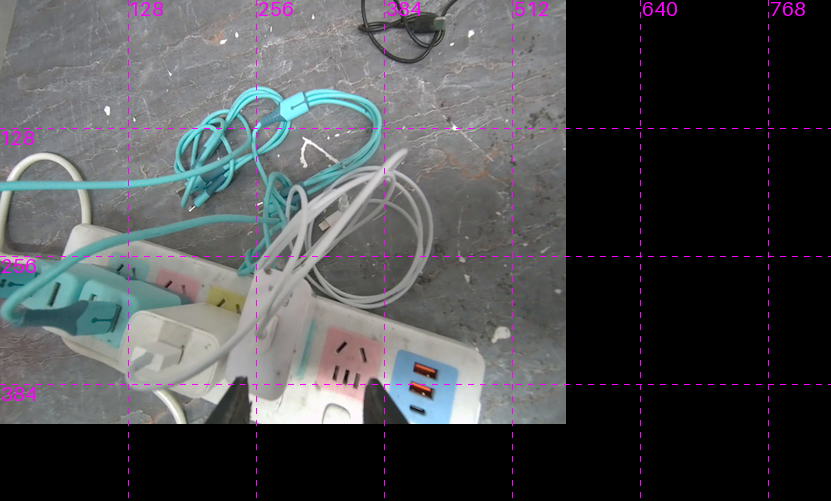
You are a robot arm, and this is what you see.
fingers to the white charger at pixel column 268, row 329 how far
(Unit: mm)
34 mm
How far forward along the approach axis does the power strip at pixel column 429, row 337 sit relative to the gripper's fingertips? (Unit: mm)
52 mm
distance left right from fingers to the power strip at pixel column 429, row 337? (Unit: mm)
right: 72 mm
